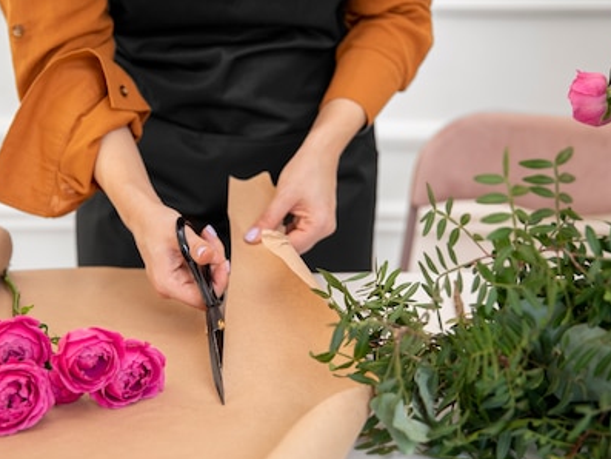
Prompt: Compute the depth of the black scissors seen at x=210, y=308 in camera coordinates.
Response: Roughly 1.48 meters

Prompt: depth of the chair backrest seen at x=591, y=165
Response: Roughly 2.25 meters

